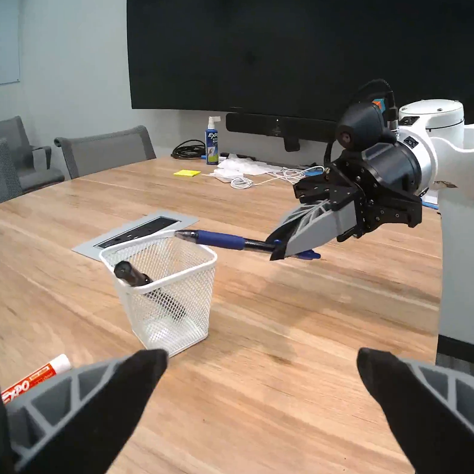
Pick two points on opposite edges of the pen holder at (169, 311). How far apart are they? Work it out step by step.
Physical span ~ 13.4 cm
Opposite edges: (148, 235), (197, 342)
Span in pixels = sqrt((197 - 148)**2 + (342 - 235)**2) = 118 px
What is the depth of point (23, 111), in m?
1.881
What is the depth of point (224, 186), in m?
0.920
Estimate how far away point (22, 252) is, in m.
0.500
